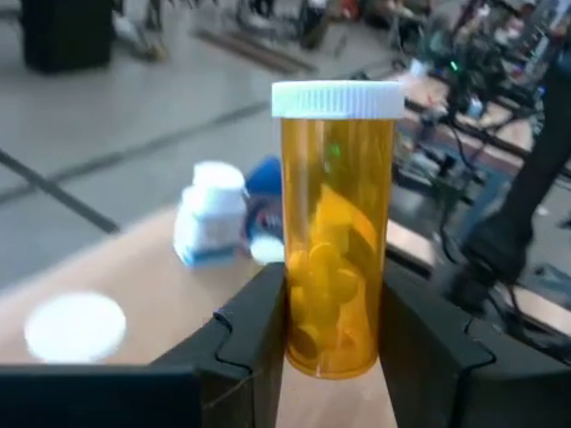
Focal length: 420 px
* **distance camera to the surface at (124, 43) (m):** 3.93
* **distance camera to the surface at (236, 201) (m):** 0.35
* **the surface at (96, 30) distance from lens (m):** 3.10
* **farther from lens, the surface at (94, 98) or the surface at (315, 213):** surface at (94, 98)
* **closest between the surface at (217, 334) and the surface at (138, 139):** surface at (217, 334)
* **dist the surface at (315, 213) to the surface at (94, 98) (m):** 3.19
